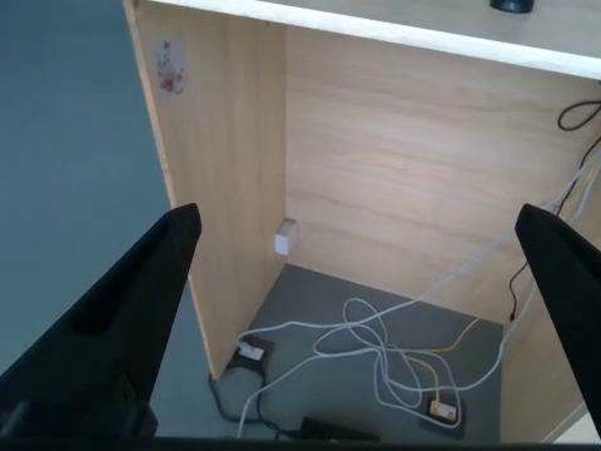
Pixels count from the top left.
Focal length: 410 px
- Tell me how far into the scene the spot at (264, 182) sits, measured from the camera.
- 1050 mm.
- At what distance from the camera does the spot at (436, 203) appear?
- 1072 mm.
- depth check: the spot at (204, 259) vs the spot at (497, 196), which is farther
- The spot at (497, 196).
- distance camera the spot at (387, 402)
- 1083 mm.
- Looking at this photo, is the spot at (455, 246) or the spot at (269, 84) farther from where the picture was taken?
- The spot at (455, 246).
